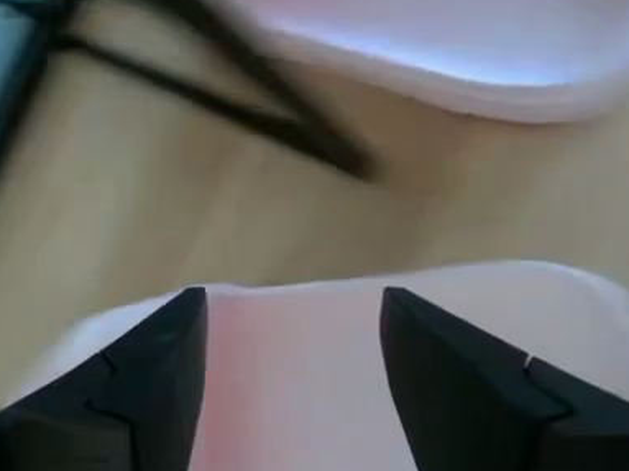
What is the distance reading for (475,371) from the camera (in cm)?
7.4

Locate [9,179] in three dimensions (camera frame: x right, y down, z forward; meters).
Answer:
(-0.169, -0.031, 0.273)

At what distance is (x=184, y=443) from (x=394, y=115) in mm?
167

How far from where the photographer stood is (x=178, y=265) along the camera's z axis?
0.762ft

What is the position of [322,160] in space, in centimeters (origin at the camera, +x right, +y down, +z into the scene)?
(0.3, -3.2, 22.4)

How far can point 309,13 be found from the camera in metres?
0.21

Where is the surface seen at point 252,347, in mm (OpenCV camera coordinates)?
(-23, 40, 190)

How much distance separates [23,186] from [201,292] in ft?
0.72

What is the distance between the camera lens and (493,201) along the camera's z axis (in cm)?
20.3

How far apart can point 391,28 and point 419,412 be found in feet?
0.52

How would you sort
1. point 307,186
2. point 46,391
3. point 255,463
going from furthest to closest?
point 307,186 → point 255,463 → point 46,391

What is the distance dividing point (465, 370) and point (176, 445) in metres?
0.04

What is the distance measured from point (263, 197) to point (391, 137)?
5.8 cm

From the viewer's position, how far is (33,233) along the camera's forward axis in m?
0.26

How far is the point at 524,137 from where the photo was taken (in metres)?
0.21

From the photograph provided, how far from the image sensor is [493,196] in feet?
0.67

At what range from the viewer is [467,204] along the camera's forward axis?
0.20 m

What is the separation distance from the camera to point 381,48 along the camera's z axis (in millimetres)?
201

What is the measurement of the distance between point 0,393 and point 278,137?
0.602ft

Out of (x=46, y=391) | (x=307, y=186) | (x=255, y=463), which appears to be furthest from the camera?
(x=307, y=186)

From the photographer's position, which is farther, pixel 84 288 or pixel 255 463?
pixel 84 288

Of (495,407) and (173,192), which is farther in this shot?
(173,192)

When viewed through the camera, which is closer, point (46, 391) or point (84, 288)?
point (46, 391)
